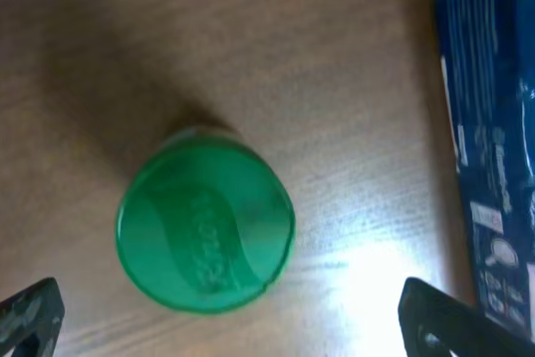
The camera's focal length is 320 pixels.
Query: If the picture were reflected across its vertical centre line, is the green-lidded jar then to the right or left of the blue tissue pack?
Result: right
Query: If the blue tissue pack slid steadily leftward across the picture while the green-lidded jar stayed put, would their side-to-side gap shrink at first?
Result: yes
